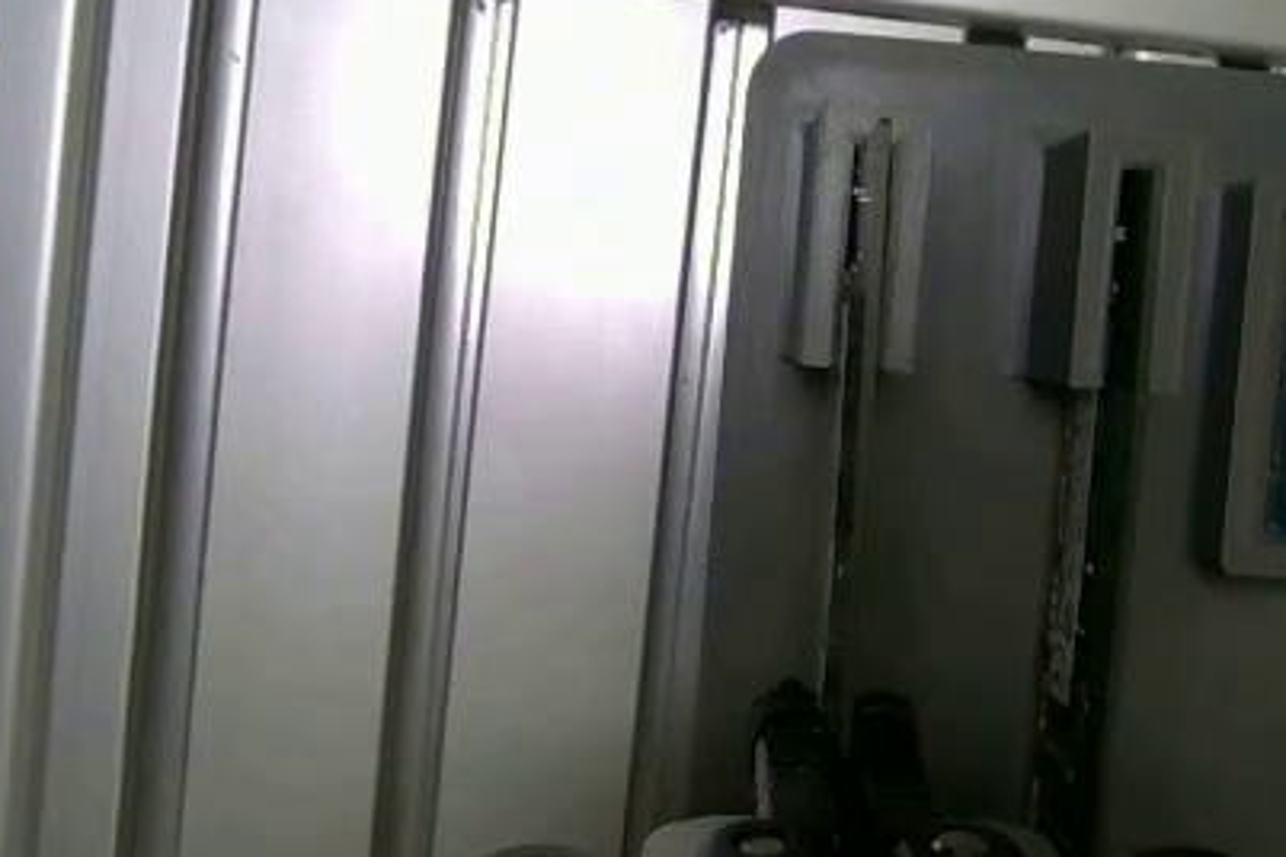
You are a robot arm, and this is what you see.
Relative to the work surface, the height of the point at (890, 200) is 30 mm.
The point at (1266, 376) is 20 mm above the work surface.
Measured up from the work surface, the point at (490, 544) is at 0 mm.
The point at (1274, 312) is 20 mm above the work surface.
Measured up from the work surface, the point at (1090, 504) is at 25 mm.
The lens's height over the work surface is 194 mm.
